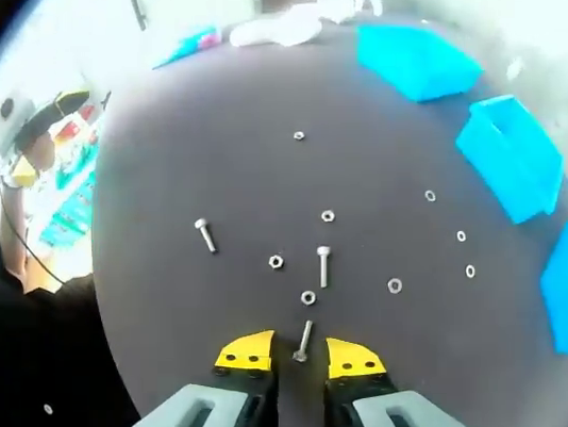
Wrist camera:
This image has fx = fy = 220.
Which is further into the scene, the spot at (181, 280) or the spot at (381, 145)? Answer in a sentence. -> The spot at (381, 145) is the farther one.
Which is further into the scene, the spot at (152, 255) or the spot at (345, 101)? Answer in a sentence. -> The spot at (345, 101) is the farther one.
Which is further into the scene, the spot at (210, 243) or the spot at (413, 68)? Answer in a sentence. -> The spot at (413, 68) is the farther one.
For this image, determine the depth of the spot at (481, 182). I need it in cm. No need to be exact. Answer in a sentence. -> That's 15cm.
